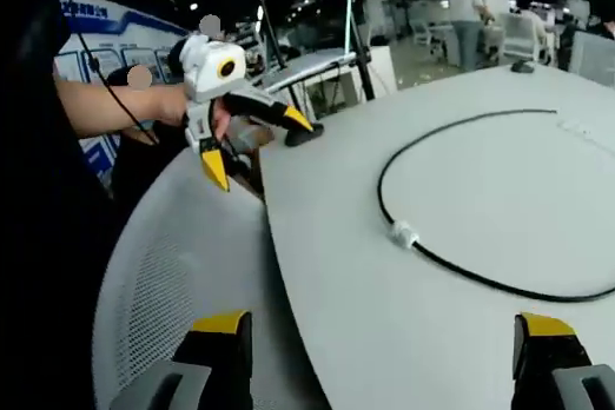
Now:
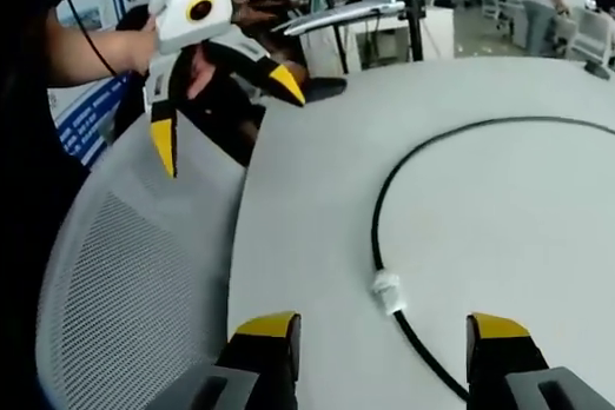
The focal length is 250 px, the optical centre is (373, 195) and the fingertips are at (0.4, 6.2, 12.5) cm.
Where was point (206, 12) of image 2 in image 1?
[231, 70]
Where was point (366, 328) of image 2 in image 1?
[395, 260]
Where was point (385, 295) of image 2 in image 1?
[402, 235]
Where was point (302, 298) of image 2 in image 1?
[338, 263]
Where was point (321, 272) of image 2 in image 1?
[349, 241]
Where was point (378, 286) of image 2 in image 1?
[396, 233]
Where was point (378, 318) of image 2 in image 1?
[401, 252]
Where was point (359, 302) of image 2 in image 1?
[383, 248]
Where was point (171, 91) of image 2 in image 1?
[211, 130]
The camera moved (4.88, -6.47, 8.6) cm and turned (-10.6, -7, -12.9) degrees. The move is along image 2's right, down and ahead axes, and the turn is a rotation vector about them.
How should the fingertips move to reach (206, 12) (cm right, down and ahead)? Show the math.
In image 1: (231, 70)
Lens distortion: too large to triangulate
Depth by eye ≈ 13.5 cm
Right of the camera ≈ -14.6 cm
Down from the camera ≈ -16.1 cm
Offset = (right, down, depth) − fingertips = (-14.6, -16.1, 13.5) − (0.4, 6.2, 12.5) = (-15.0, -22.3, 1.0) cm
Between the fingers? no
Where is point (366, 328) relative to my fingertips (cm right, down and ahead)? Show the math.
In image 1: (395, 260)
Lens distortion: too large to triangulate
Depth by eye ≈ 16.3 cm
Right of the camera ≈ -0.5 cm
Down from the camera ≈ 9.6 cm
Offset = (right, down, depth) − fingertips = (-0.5, 9.6, 16.3) − (0.4, 6.2, 12.5) = (-0.9, 3.4, 3.8) cm
Between the fingers? no
